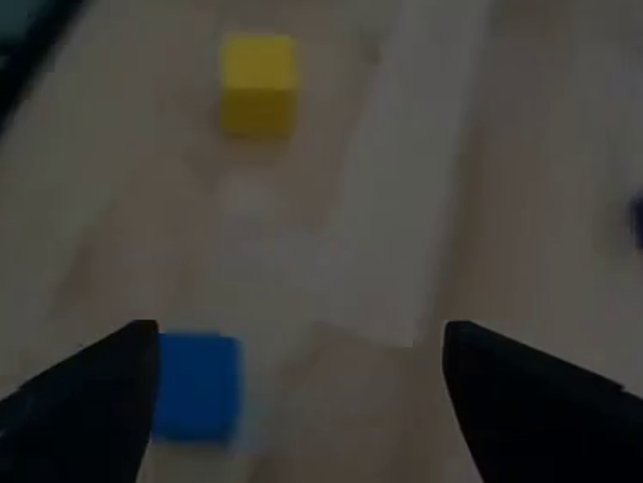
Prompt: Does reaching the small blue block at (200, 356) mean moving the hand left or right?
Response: left

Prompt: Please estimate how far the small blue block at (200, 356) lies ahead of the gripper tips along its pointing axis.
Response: approx. 54 mm

